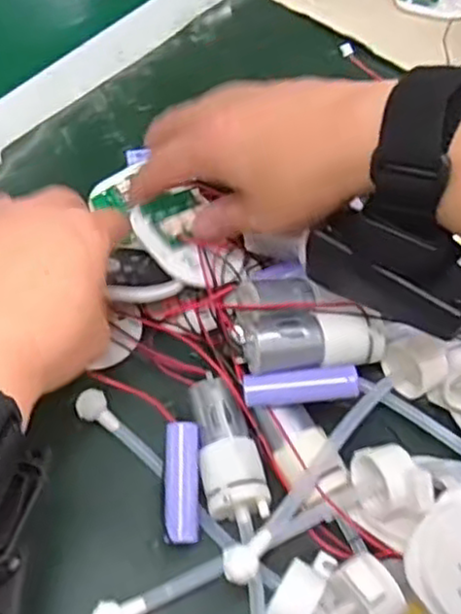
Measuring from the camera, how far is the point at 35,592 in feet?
0.938

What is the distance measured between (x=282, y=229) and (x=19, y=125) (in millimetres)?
203

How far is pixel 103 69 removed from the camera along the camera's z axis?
17.89 inches

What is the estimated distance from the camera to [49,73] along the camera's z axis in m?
0.448

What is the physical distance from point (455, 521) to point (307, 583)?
0.063 m

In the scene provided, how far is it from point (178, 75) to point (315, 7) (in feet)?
0.425

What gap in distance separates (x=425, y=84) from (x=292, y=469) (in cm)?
16.2

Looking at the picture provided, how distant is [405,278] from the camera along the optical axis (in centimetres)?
26.9

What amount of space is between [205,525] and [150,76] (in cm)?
29.0

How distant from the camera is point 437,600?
263 mm

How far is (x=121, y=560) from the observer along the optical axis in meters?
0.297

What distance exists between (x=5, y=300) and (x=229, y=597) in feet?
0.499

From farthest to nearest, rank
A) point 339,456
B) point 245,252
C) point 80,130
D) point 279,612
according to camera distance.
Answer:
point 80,130 → point 245,252 → point 339,456 → point 279,612

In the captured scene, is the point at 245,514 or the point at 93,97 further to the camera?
the point at 93,97

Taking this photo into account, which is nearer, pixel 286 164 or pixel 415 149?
pixel 415 149

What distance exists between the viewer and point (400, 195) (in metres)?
0.257

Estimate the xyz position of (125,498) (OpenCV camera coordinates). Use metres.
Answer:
(-0.046, 0.085, 0.310)

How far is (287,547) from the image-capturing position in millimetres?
291

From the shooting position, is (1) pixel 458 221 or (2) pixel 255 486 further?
(2) pixel 255 486

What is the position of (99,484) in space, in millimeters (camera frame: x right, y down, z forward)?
(-59, 79, 313)

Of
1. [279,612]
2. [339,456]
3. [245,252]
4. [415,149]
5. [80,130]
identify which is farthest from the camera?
[80,130]

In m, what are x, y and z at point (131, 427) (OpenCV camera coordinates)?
(-0.046, 0.056, 0.322)

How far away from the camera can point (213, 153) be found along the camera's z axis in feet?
0.972
